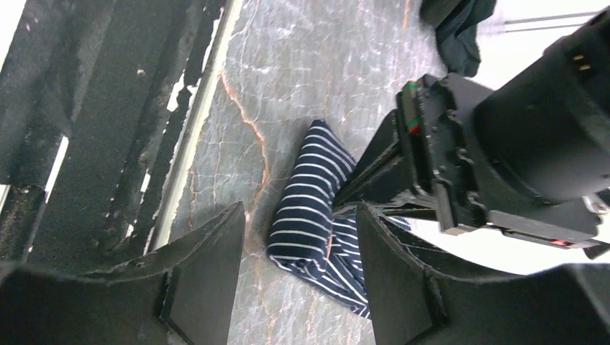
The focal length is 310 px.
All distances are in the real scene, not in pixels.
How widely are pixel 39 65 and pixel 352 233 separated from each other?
7.49 inches

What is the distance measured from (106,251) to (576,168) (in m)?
0.175

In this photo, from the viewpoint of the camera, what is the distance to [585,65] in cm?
10.0

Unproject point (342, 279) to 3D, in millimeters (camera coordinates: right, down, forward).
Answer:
(28, 78, 228)

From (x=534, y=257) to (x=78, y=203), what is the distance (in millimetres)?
766

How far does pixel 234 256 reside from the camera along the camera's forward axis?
0.404ft

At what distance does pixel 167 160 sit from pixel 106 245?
0.129 feet

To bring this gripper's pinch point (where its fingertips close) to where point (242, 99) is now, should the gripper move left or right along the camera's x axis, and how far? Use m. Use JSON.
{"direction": "left", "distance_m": 0.029}

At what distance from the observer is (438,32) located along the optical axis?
13.42 inches

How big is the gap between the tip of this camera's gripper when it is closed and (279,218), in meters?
0.032

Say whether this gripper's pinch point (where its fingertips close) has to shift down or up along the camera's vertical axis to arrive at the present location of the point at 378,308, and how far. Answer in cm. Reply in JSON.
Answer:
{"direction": "down", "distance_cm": 2.9}

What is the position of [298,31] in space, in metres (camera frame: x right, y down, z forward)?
(-0.003, -0.081, 0.177)

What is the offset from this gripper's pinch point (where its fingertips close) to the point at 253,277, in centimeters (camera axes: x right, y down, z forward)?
(-2.8, 4.4, 3.3)

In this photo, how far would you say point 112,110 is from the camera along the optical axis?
0.110 meters

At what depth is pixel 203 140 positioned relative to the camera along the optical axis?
14.2 cm

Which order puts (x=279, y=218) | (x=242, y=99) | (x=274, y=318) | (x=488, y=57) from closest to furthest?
(x=242, y=99) < (x=279, y=218) < (x=274, y=318) < (x=488, y=57)

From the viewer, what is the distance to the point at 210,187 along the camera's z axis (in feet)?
0.488

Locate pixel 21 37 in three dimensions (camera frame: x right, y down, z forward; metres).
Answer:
(-0.080, -0.039, 0.088)

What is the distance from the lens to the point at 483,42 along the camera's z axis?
52.3 centimetres

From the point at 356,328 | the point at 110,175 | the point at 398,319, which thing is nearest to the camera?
the point at 398,319

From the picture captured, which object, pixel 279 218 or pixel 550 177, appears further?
pixel 279 218

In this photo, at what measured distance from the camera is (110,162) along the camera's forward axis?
11.2 cm

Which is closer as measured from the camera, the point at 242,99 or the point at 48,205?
the point at 48,205

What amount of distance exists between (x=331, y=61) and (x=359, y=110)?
0.052 m

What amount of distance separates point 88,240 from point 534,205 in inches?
6.86

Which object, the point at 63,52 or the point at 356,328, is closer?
the point at 63,52

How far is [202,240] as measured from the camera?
9.6cm
